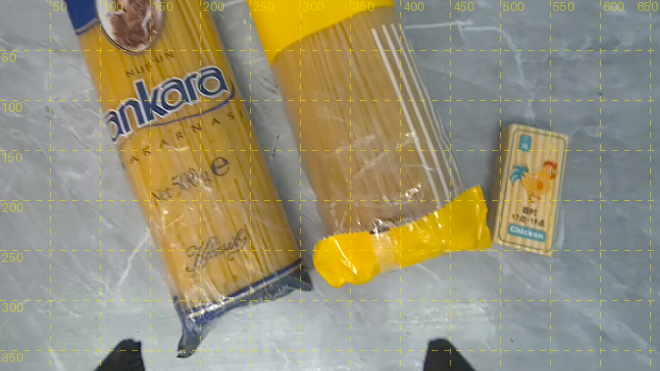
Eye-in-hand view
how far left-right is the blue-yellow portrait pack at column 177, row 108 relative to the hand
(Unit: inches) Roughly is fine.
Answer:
left 2in
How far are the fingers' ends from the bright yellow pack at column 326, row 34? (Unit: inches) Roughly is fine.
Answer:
6in
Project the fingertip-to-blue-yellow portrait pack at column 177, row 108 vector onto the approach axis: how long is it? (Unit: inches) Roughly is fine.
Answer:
6in
